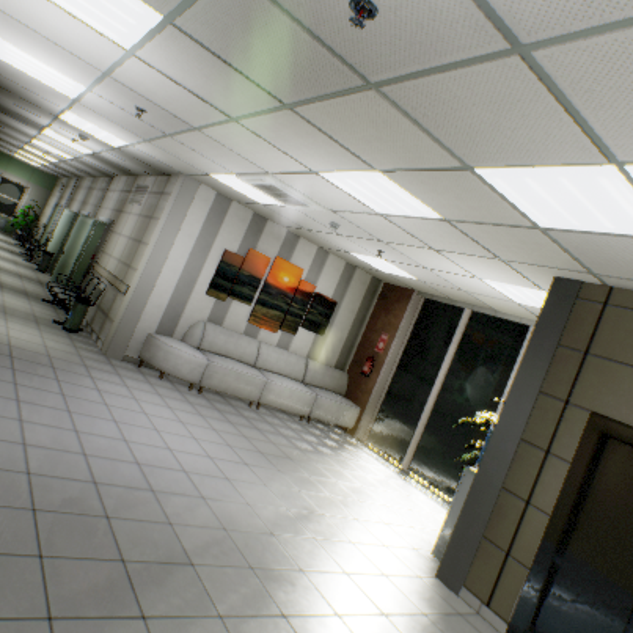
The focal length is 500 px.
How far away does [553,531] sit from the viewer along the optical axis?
452 centimetres

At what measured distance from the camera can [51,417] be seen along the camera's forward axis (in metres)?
4.97

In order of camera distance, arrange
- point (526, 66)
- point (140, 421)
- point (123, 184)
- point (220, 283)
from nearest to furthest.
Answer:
point (526, 66) → point (140, 421) → point (220, 283) → point (123, 184)

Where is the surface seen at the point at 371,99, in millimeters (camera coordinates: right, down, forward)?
(340, -1363, 3071)

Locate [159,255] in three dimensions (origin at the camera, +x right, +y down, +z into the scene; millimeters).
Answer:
(-2655, -1054, 8373)

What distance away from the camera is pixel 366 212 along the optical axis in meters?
5.92

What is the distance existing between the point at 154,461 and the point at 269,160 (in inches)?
131

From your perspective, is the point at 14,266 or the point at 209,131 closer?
the point at 209,131

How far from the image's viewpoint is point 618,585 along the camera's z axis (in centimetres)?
419

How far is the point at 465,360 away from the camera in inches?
364

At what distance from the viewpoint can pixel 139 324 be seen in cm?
849

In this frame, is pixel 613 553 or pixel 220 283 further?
pixel 220 283

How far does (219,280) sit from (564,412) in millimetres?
6085

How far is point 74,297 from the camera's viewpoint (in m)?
9.66

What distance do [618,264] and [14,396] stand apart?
18.8ft

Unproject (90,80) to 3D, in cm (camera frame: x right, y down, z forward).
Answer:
(-241, -252, 517)

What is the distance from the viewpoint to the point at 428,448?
9262mm

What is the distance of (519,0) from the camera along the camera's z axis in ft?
6.02

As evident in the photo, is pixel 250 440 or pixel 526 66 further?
pixel 250 440

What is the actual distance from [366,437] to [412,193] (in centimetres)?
690

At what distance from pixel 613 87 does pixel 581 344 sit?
3.28 m

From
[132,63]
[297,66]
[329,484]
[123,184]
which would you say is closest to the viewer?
[297,66]

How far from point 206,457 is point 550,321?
3954 millimetres
